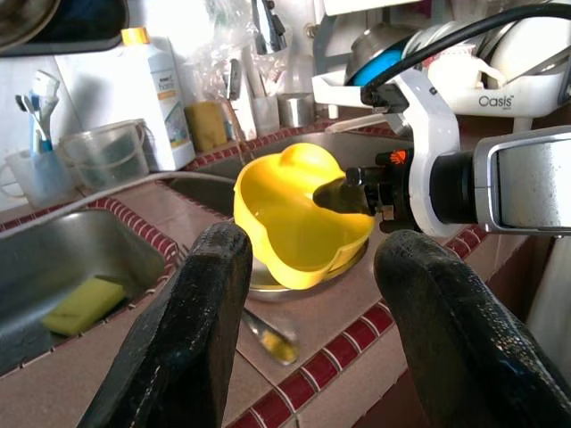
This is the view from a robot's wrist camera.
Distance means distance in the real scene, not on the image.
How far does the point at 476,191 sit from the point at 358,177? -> 78 mm
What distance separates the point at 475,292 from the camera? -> 69 mm
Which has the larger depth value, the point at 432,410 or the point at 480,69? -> The point at 480,69
